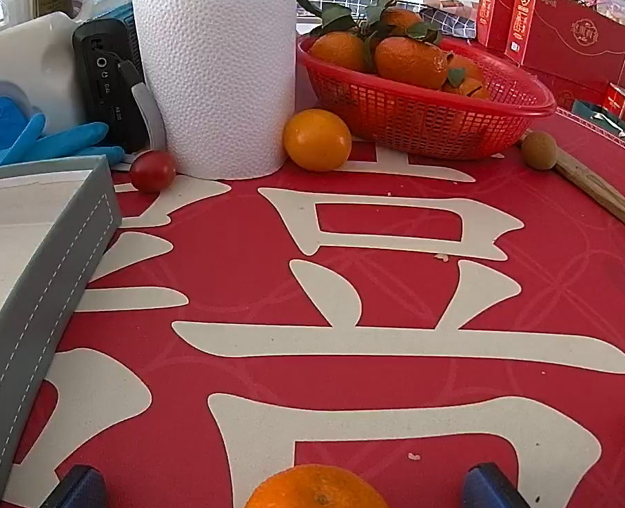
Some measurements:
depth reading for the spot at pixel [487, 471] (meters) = 0.092
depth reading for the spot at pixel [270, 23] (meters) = 0.171
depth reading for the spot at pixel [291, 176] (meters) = 0.215
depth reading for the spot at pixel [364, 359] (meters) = 0.133
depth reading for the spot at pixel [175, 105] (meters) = 0.187
